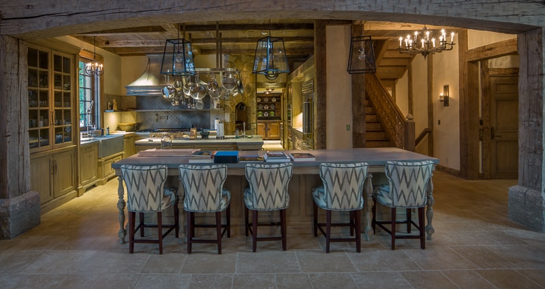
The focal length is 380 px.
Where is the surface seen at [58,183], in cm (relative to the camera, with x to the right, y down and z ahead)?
(-328, 60, 581)

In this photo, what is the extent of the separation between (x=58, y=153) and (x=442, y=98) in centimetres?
763

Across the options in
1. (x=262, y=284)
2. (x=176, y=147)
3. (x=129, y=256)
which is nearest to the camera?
(x=262, y=284)

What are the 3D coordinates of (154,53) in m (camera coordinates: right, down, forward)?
(-3.15, -2.43, 10.10)

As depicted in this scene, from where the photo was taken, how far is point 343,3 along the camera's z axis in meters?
4.02

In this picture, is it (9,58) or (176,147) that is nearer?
(9,58)

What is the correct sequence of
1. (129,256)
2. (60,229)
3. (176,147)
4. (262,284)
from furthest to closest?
(176,147)
(60,229)
(129,256)
(262,284)

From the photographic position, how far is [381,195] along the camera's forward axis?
154 inches

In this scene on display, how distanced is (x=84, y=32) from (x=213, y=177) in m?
2.60

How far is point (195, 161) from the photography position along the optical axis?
3.90 meters

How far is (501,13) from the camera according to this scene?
164 inches

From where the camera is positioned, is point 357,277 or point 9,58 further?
point 9,58

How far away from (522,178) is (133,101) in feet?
30.4

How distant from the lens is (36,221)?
15.4ft

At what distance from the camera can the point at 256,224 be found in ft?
12.2

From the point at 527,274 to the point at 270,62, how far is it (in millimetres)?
3149

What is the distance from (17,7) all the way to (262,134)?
1468cm

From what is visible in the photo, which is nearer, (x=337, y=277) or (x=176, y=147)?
(x=337, y=277)

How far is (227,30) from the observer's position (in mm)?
7867

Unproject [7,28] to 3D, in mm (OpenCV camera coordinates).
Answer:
(-2936, -1285, 4188)

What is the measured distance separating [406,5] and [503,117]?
486 centimetres

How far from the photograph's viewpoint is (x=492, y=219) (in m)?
4.81

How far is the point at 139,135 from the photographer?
981 centimetres
